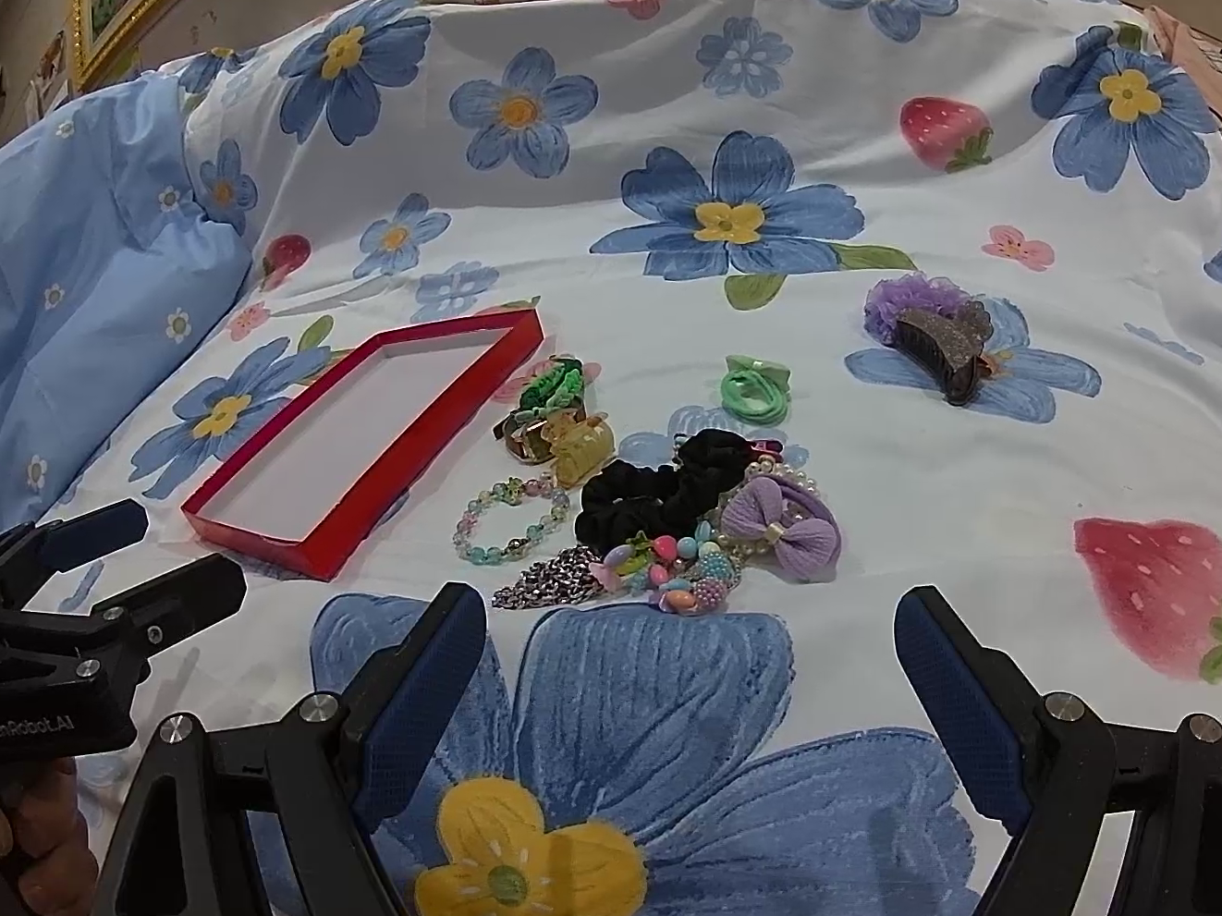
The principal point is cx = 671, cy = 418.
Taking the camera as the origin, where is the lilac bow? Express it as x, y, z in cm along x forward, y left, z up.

(23.2, -5.0, -4.6)

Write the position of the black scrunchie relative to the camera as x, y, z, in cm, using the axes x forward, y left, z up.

(27.5, 2.9, -3.3)

